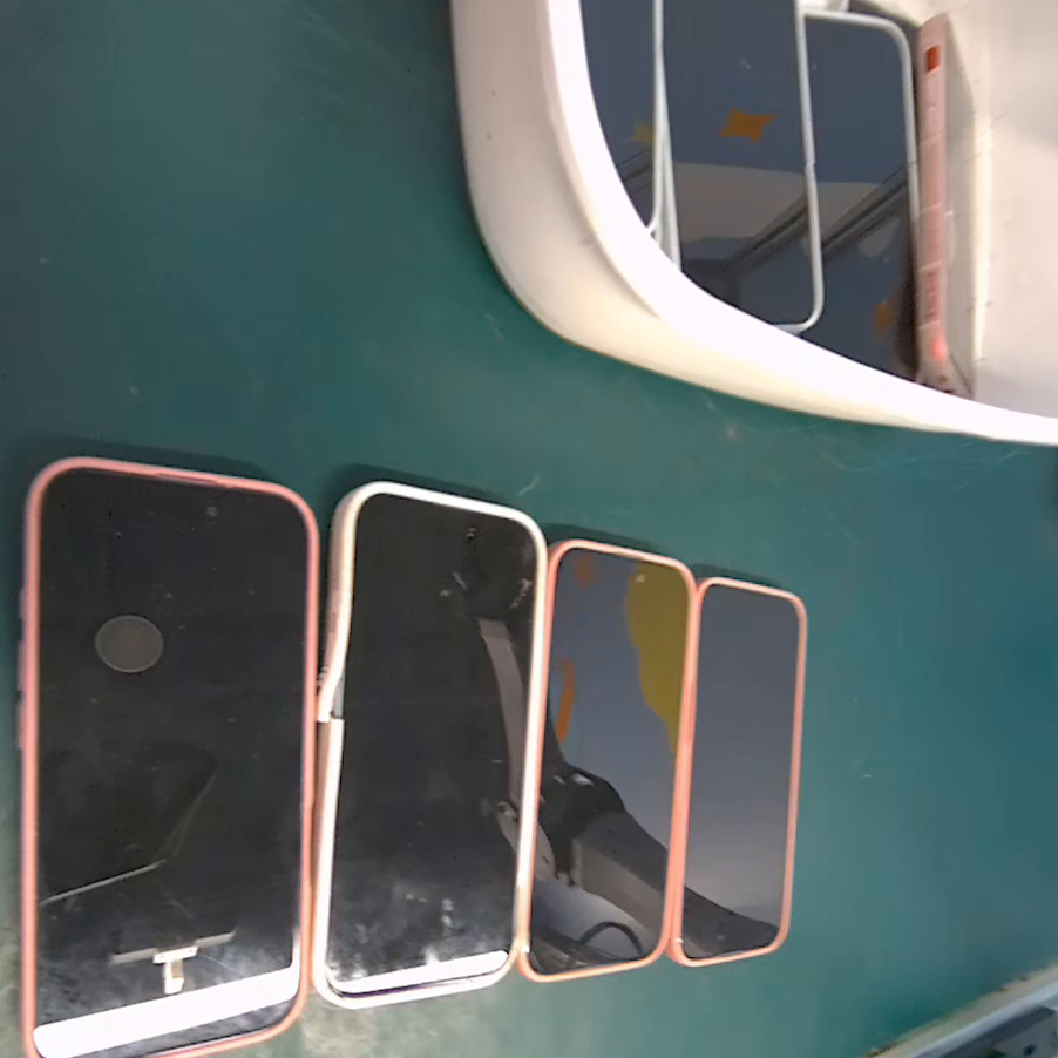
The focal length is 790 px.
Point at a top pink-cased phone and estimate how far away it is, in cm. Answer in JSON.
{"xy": [141, 470], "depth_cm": 20.7}
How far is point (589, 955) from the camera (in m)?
0.297
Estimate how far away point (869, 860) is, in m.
0.401
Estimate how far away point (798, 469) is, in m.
0.360
